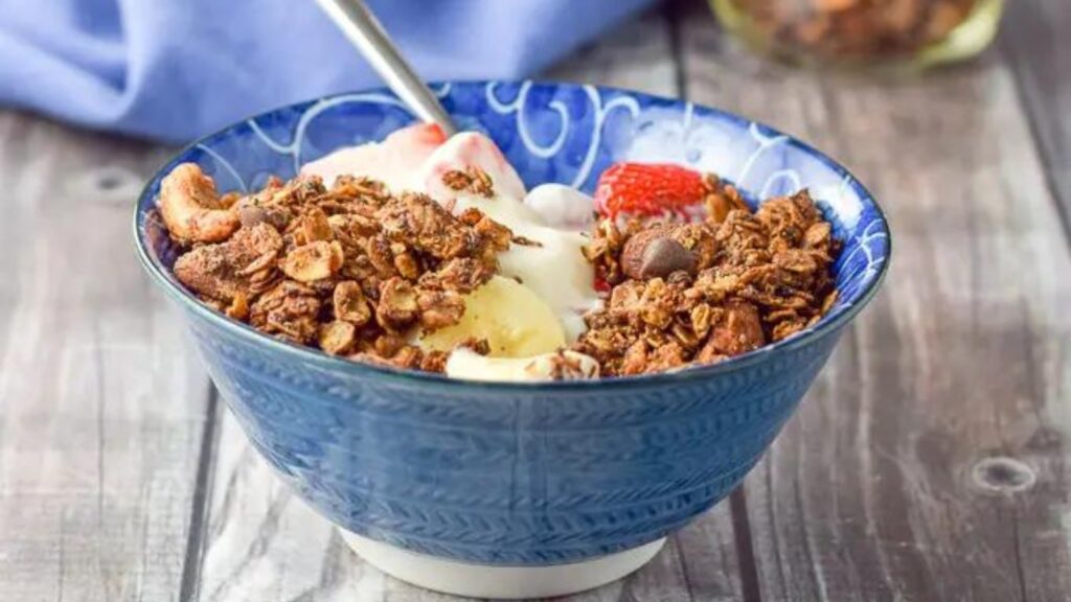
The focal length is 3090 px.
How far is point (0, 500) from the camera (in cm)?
62.9
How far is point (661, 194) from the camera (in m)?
0.621
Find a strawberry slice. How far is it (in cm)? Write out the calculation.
Location: (648, 188)
Endpoints: (595, 191), (706, 185)
Size in pixels = sqrt((706 - 595)^2 + (191 - 185)^2) = 111 px
True size ≈ 2.2 cm
Depth = focal length * true size / size in pixels = 3090 * 2.2 / 111 = 61.2 cm
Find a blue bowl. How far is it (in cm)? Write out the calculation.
Location: (521, 430)
Endpoints: (215, 381), (874, 291)
Size in pixels = sqrt((874 - 215)^2 + (381 - 291)^2) = 665 px
True size ≈ 12.0 cm
Depth = focal length * true size / size in pixels = 3090 * 12.0 / 665 = 55.8 cm
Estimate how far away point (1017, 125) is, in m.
0.819
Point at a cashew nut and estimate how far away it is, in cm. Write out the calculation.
Location: (195, 207)
Endpoints: (166, 177), (226, 239)
Size in pixels = sqrt((226 - 166)^2 + (239 - 177)^2) = 86 px
True size ≈ 1.6 cm
Depth = focal length * true size / size in pixels = 3090 * 1.6 / 86 = 57.5 cm
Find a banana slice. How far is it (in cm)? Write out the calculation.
Location: (502, 323)
Endpoints: (419, 336), (556, 320)
Size in pixels = sqrt((556 - 419)^2 + (336 - 320)^2) = 138 px
True size ≈ 2.5 cm
Depth = focal length * true size / size in pixels = 3090 * 2.5 / 138 = 56.0 cm
